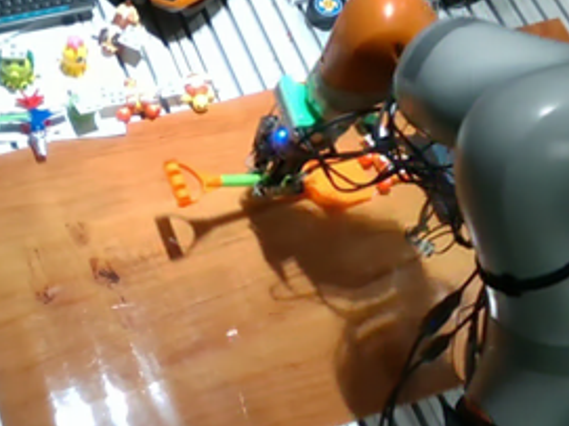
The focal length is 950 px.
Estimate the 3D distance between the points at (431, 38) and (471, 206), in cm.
24.1
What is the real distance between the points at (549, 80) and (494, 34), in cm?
16.1
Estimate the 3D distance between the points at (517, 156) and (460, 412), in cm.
30.5
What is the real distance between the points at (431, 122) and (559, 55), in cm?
14.1
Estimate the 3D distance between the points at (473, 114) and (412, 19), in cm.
32.2
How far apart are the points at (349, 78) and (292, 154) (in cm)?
20.1
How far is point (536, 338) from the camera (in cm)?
89.3
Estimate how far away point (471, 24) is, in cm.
99.0
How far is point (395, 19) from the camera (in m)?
1.12
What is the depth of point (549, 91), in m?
0.81
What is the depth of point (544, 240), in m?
0.83
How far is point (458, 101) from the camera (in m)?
0.96
